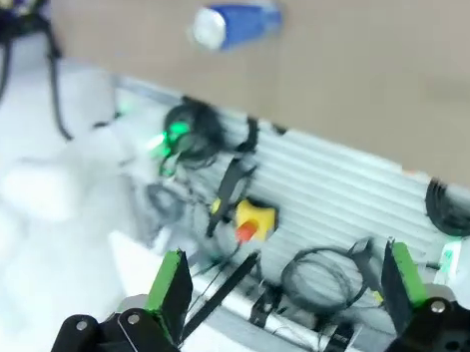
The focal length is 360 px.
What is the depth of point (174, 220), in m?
0.942
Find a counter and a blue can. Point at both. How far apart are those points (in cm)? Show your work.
Counter: pixel (404, 27), depth ≈ 39.6 cm
Blue can: pixel (234, 24), depth ≈ 36.4 cm
Offset in the image plane ≈ 19.5 cm
Depth offset = 39.6 - 36.4 = 3.2 cm
Total distance = √(offset in the image plane² + depth offset²) = √(19.5² + 3.2²) = 19.8 cm
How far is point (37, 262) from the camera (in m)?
1.400
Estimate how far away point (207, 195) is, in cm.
81.5
